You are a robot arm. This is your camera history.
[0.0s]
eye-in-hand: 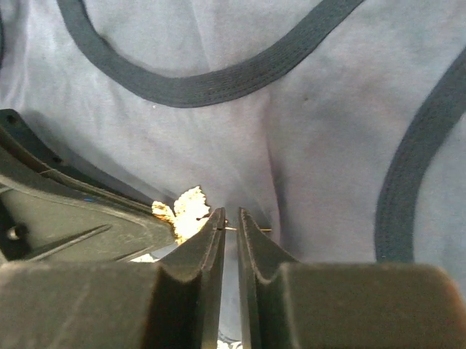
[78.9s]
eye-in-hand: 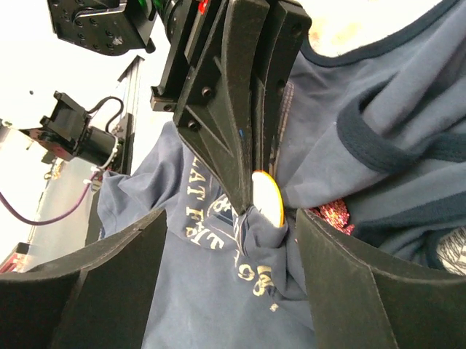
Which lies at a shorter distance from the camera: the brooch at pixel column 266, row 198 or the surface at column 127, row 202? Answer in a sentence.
Between the brooch at pixel column 266, row 198 and the surface at column 127, row 202, the one closer to the camera is the brooch at pixel column 266, row 198.
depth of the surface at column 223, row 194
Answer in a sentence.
The distance between the lens and the surface at column 223, row 194 is 0.274 m.
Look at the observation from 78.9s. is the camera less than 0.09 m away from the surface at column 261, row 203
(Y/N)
N
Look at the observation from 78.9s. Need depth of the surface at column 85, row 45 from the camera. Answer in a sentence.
Looking through the camera, the surface at column 85, row 45 is about 0.251 m away.
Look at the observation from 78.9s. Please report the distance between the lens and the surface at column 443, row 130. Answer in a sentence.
The surface at column 443, row 130 sits 0.152 m from the camera.
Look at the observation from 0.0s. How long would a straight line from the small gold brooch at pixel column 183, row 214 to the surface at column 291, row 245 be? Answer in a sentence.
distance from the small gold brooch at pixel column 183, row 214 to the surface at column 291, row 245 is roughly 0.063 m
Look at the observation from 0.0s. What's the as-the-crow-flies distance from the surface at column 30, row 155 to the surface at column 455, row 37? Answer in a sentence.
The estimated distance from the surface at column 455, row 37 to the surface at column 30, row 155 is 0.202 m.
